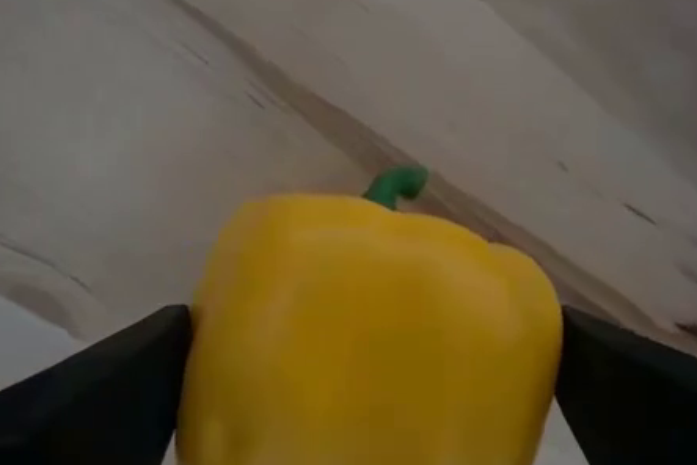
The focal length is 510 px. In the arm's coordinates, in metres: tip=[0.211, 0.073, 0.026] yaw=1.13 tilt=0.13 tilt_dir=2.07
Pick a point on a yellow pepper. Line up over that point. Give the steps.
Yellow pepper: pixel (364, 343)
Where the gripper would land: (372, 325)
Error right in the picture: about -0.005 m
Error up in the picture: about 0.009 m (as if seen from straight overhead; perspective puts the point's pixel below the landing spot)
Picture right, in the arm's axes = (cos(yaw), sin(yaw)) = (cos(1.13), sin(1.13)) = (0.427, 0.904)
Picture up, in the arm's axes = (-sin(yaw), cos(yaw)) = (-0.904, 0.427)
Move = error right * picture right + error up * picture up = -0.005 * (0.427, 0.904) + 0.009 * (-0.904, 0.427) = (-0.010, -0.001) m
Target = tip + move = (0.211, 0.073) + (-0.010, -0.001) = (0.201, 0.072) m
Length of the move = sqrt((-0.010)^2 + (-0.001)^2) = 0.010 m
Lined up already (within 0.02 m)? 0.010 < 0.02, so yes
